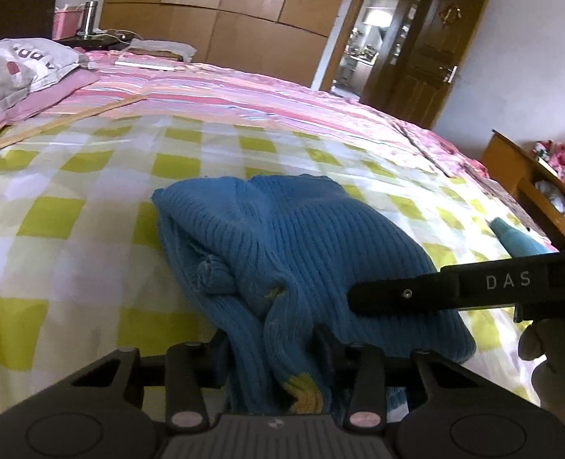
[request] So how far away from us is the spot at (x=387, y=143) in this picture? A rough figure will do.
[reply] Depth: 77 centimetres.
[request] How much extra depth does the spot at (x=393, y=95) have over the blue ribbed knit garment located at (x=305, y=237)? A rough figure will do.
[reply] Roughly 271 centimetres.
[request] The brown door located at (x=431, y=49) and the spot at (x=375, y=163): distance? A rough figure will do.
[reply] Around 266 centimetres, point to point.
